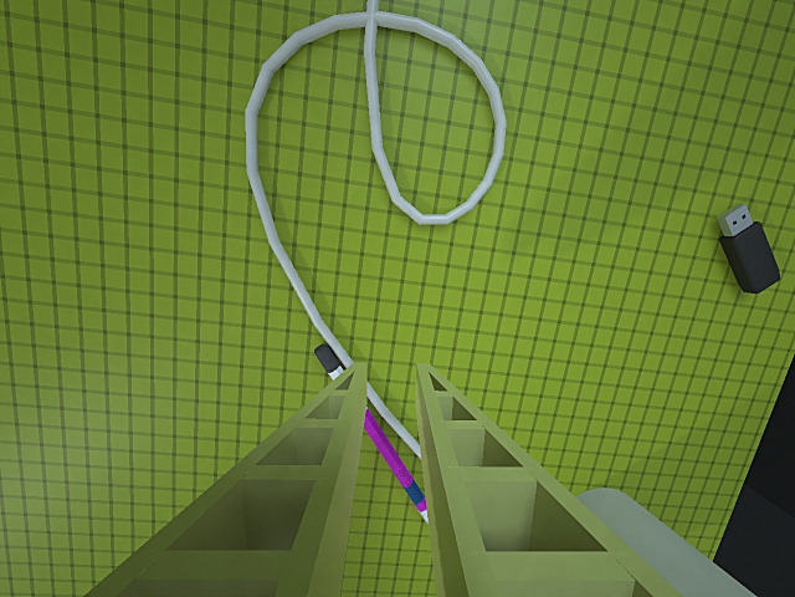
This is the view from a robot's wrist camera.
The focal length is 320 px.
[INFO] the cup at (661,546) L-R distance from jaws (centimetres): right: 13
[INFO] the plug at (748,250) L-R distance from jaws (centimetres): right: 18
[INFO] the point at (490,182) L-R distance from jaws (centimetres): right: 5
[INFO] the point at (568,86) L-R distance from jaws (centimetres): right: 8
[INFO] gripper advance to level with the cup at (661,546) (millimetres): 19
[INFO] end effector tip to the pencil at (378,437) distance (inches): 3
